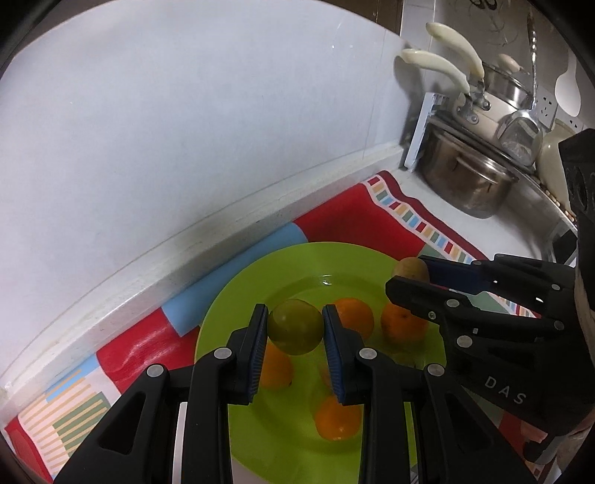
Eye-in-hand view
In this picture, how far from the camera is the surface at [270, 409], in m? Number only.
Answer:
0.132
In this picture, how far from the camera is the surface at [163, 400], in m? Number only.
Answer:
0.053
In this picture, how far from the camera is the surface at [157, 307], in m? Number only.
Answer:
0.164
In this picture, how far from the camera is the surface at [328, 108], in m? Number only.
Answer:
0.193
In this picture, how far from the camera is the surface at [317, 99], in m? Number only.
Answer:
0.177
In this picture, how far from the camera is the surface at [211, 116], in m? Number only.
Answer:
0.125
